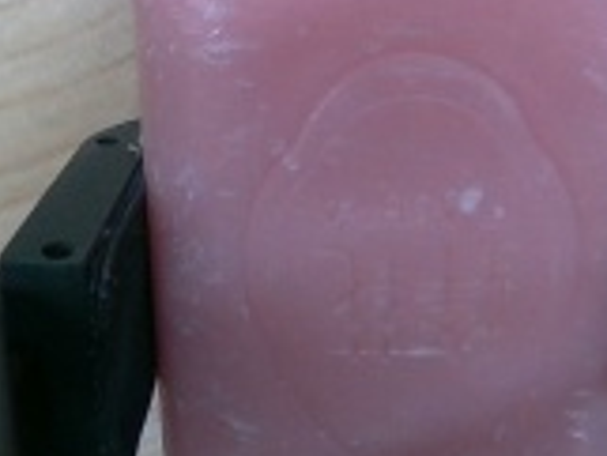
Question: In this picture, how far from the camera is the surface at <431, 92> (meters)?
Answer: 0.069 meters.

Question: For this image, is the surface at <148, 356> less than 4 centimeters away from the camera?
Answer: No.

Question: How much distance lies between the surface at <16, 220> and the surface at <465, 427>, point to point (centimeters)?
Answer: 7.3 centimeters.

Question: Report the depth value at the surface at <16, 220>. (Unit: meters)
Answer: 0.120 meters.

